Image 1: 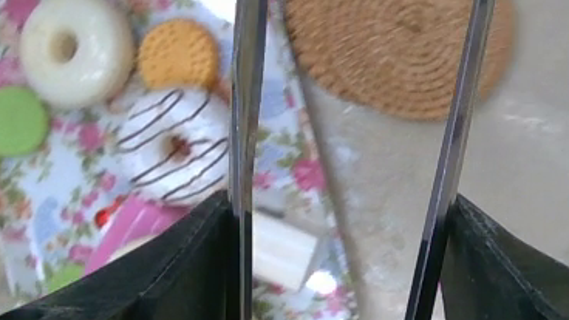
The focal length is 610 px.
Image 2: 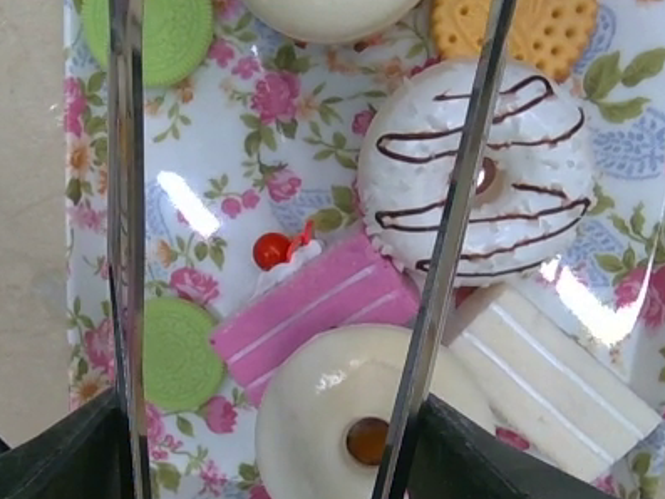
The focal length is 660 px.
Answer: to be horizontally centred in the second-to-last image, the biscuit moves right.
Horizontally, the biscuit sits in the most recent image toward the right.
